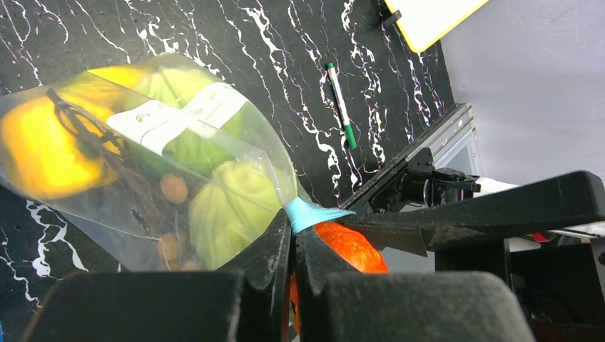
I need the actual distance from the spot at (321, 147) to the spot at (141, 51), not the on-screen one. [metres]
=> Estimated: 0.273 metres.
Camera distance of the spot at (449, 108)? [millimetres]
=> Close to 700 millimetres.
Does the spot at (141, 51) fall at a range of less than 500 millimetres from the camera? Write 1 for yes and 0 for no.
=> 1
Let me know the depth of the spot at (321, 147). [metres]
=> It's 0.485 metres away.
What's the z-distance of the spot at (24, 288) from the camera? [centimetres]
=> About 29.2 centimetres from the camera.
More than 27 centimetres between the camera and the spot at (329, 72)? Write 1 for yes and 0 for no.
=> 1
